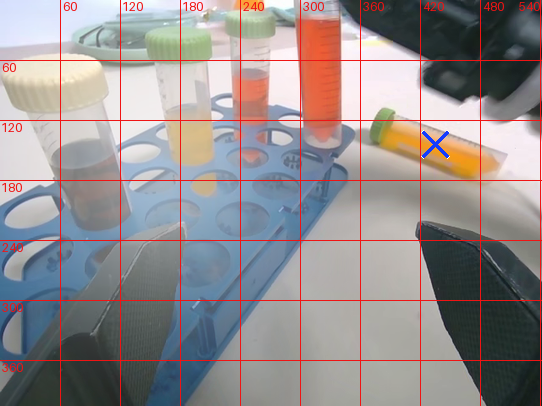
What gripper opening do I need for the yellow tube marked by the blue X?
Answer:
3.2 centimetres
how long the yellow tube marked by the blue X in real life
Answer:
11.6 centimetres
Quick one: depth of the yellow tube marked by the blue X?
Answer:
30.4 centimetres
